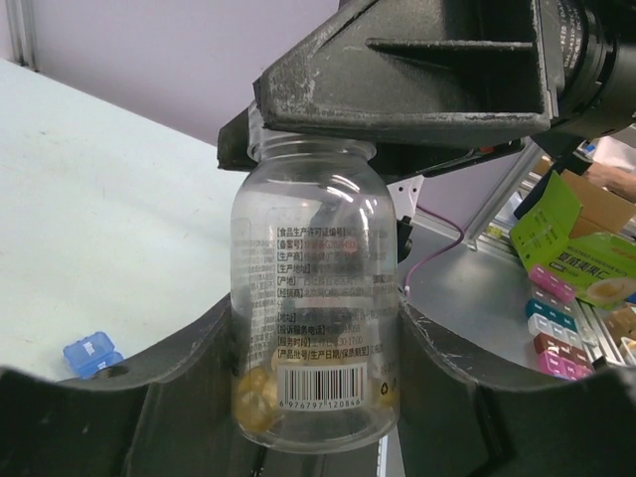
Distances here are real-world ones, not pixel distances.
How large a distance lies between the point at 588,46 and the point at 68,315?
49.3 centimetres

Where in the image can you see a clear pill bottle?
(314, 298)

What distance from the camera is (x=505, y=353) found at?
616 millimetres

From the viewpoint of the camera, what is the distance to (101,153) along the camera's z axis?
24.97 inches

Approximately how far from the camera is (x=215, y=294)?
0.510 meters

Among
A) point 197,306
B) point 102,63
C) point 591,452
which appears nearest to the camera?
point 591,452

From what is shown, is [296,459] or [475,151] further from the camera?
[296,459]

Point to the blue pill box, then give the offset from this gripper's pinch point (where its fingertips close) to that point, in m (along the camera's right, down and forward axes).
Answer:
[91,353], offset (-0.223, 0.091, 0.227)

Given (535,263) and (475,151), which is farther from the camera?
(535,263)

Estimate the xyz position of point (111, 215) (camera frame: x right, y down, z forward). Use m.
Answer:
(-0.297, -0.038, 0.547)

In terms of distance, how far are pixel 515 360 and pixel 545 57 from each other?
60.4 centimetres

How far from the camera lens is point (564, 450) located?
0.149ft

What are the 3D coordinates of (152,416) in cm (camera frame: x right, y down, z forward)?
(-2.6, 2.7, 6.0)

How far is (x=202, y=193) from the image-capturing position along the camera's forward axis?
2.132ft

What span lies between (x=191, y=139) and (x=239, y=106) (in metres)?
0.118

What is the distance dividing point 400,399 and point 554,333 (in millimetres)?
678

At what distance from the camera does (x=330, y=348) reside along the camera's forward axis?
10.1cm

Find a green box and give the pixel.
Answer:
[570,238]

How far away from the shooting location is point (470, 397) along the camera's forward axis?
64mm

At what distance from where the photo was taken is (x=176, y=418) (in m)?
0.070
